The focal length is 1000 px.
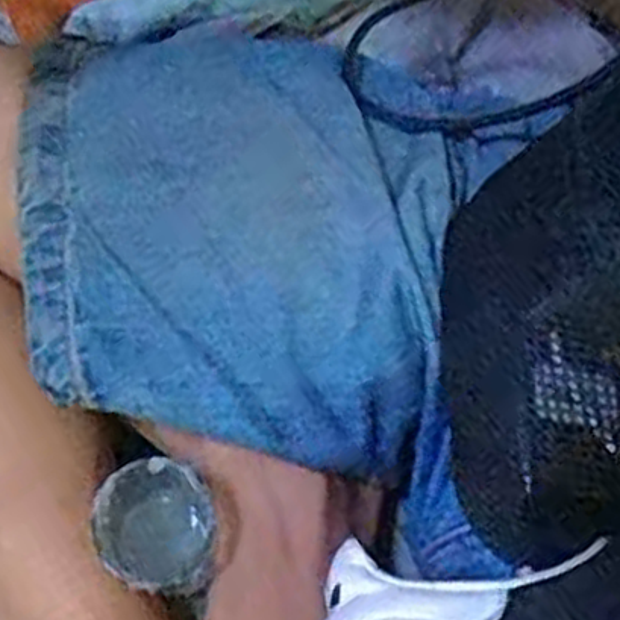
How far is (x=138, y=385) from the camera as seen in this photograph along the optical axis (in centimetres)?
42.9

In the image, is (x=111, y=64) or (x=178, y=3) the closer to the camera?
(x=111, y=64)

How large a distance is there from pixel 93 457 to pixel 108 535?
4.1 cm

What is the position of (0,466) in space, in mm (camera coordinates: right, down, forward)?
(-133, 67, 425)

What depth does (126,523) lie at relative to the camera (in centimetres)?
41.2

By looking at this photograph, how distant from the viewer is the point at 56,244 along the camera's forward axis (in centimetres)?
43.3

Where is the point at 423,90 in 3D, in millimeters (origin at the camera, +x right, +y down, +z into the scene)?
(70, -137, 622)

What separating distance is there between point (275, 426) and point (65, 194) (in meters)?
0.138

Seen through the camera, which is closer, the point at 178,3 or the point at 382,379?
the point at 382,379

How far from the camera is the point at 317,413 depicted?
0.434m

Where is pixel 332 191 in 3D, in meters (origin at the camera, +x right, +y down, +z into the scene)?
(0.010, -0.053, 0.445)

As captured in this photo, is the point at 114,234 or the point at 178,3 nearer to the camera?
the point at 114,234

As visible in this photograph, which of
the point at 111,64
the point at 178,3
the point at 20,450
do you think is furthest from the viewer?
the point at 178,3

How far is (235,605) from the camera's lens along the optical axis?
0.413 m

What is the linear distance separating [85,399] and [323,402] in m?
0.102

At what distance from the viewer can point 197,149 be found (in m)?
0.458

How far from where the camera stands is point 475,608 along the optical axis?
0.292 metres

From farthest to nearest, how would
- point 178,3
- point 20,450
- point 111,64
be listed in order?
point 178,3 → point 111,64 → point 20,450

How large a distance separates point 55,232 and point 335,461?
6.20 inches

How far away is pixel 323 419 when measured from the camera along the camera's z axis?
1.427 ft

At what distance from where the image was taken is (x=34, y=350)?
16.72 inches

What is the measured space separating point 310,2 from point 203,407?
321 mm

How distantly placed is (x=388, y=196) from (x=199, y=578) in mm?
180
